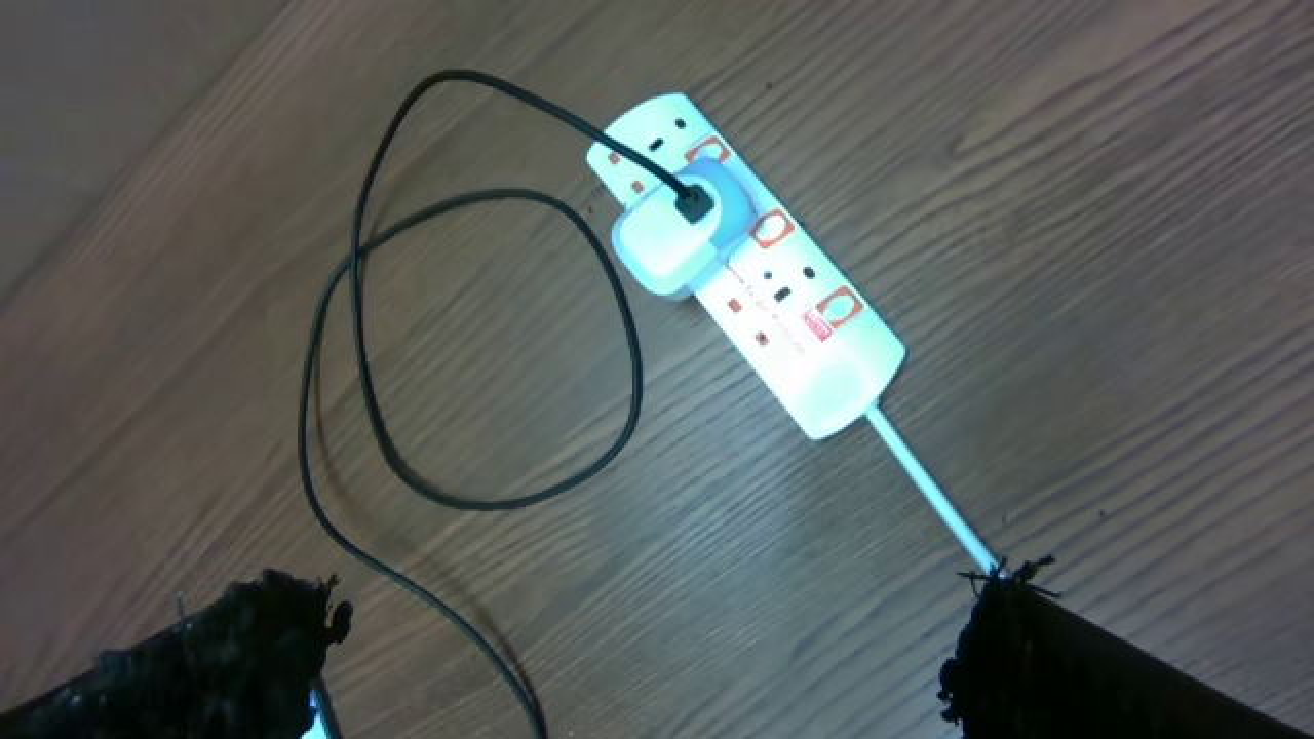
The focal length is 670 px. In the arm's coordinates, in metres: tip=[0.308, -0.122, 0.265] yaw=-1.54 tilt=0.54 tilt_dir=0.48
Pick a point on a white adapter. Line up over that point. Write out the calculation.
White adapter: pixel (662, 235)
Spot straight below the gripper: (780, 456)
Error right in the picture ≈ -0.053 m
Error up in the picture ≈ 0.112 m
Picture right, in the arm's axes = (cos(yaw), sin(yaw)) = (cos(-1.54), sin(-1.54)) = (0.031, -1.000)
Picture up, in the arm's axes = (-sin(yaw), cos(yaw)) = (1.000, 0.031)
Move = error right × picture right + error up × picture up = -0.053 × (0.031, -1.000) + 0.112 × (1.000, 0.031) = (0.110, 0.056) m
Target = tip + move = (0.308, -0.122) + (0.110, 0.056) = (0.418, -0.066) m
Distance to move = √(0.110² + 0.056²) = 0.123 m
Lined up already (within 0.02 m)? 0.123 ≥ 0.02, so no
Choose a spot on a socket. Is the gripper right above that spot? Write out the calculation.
Socket: pixel (770, 288)
Spot straight below the gripper: (780, 456)
Error right in the picture ≈ -0.002 m
Error up in the picture ≈ 0.088 m
Picture right, in the arm's axes = (cos(yaw), sin(yaw)) = (cos(-1.54), sin(-1.54)) = (0.031, -1.000)
Picture up, in the arm's axes = (-sin(yaw), cos(yaw)) = (1.000, 0.031)
Move = error right × picture right + error up × picture up = -0.002 × (0.031, -1.000) + 0.088 × (1.000, 0.031) = (0.088, 0.005) m
Target = tip + move = (0.308, -0.122) + (0.088, 0.005) = (0.396, -0.117) m
Distance to move = √(0.088² + 0.005²) = 0.088 m
Lined up (within 0.02 m)? 0.088 ≥ 0.02, so no
